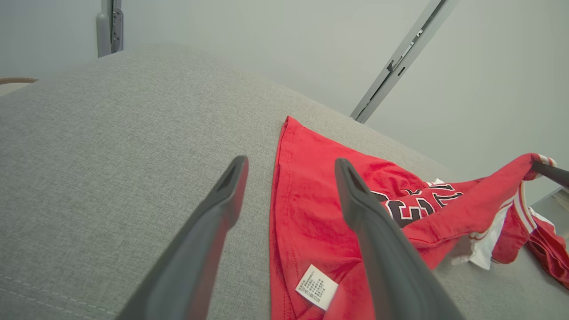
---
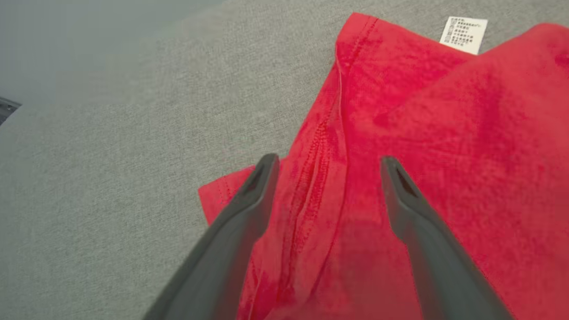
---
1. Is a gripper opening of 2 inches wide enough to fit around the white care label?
yes
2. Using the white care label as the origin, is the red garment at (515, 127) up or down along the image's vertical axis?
down
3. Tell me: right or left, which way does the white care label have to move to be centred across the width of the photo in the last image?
left
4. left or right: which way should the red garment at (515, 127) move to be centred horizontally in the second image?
left
